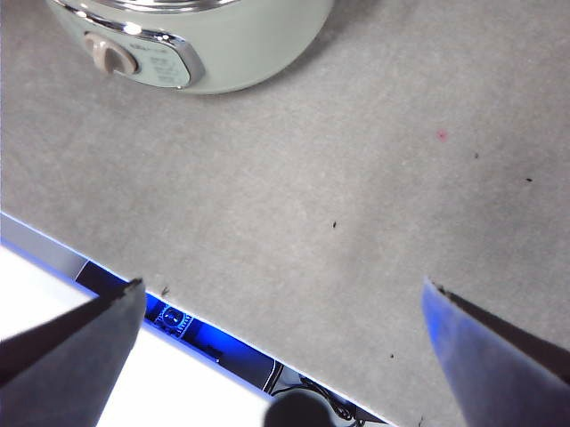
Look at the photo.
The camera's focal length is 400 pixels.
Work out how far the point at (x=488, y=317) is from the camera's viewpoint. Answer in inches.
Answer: 4 inches
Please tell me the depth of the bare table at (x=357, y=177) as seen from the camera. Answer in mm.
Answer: 377 millimeters
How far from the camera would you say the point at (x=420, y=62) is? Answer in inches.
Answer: 16 inches
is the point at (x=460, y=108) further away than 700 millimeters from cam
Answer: nope
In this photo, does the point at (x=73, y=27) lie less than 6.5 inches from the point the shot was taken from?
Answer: nope
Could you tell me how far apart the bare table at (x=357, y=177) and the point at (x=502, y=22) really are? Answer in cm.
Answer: 22 centimeters
